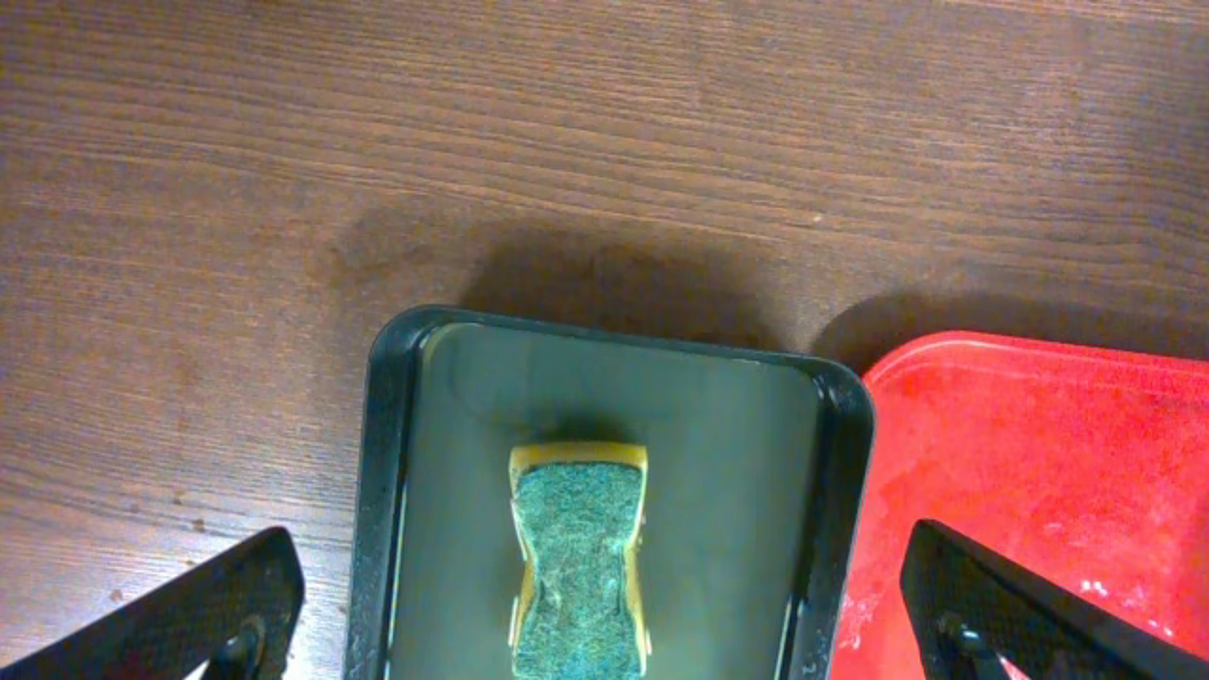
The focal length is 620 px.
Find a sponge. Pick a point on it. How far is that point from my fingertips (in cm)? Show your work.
Where the fingertips would meet: at (600, 558), depth ≈ 9.5 cm
Sponge: at (580, 550), depth ≈ 24.1 cm
Forward = object depth − fingertip depth = 24.1 − 9.5 = 14.6 cm
Right of the fingertips ≈ -0.9 cm
Down from the fingertips ≈ 4.8 cm
Straight-line distance = √(forward² + right² + down²) = √(14.6² + (-0.9)² + 4.8²) = 15.4 cm
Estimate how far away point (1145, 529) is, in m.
0.265
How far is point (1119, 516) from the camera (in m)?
0.265
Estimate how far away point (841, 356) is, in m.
0.265
